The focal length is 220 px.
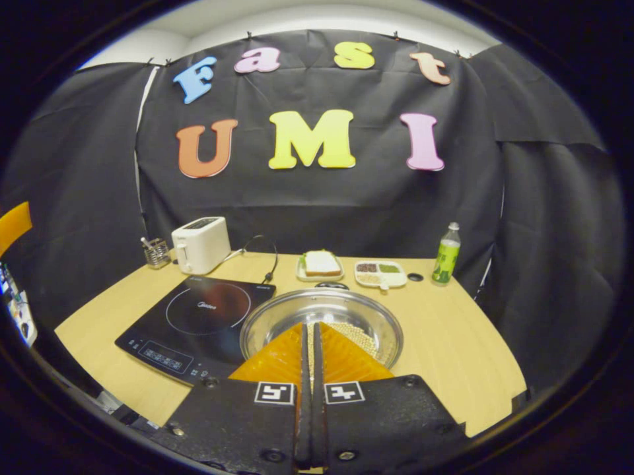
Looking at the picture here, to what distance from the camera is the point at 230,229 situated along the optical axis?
922mm

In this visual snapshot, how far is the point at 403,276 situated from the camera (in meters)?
0.626

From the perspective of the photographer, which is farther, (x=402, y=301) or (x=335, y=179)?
(x=335, y=179)

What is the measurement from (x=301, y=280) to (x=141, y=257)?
0.924 meters

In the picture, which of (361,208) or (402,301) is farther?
(361,208)

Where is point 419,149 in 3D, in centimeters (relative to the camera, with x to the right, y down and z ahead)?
(45.5, -44.0, 78.6)

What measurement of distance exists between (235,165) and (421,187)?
32.03 inches

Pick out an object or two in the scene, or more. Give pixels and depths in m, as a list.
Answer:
- pot [290,313]: 0.415 m

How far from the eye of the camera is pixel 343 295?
0.434 meters

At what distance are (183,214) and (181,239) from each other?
1.281 ft

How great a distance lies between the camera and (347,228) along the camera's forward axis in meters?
0.912

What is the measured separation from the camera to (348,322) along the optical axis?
1.366 ft

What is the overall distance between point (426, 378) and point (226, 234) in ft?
2.690

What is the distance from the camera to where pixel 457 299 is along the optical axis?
19.68 inches

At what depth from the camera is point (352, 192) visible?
87.1 cm

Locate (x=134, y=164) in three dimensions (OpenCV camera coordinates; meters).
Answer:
(-0.923, -0.437, 0.723)

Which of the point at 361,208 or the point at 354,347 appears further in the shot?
the point at 361,208

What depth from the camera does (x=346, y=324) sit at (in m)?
0.415
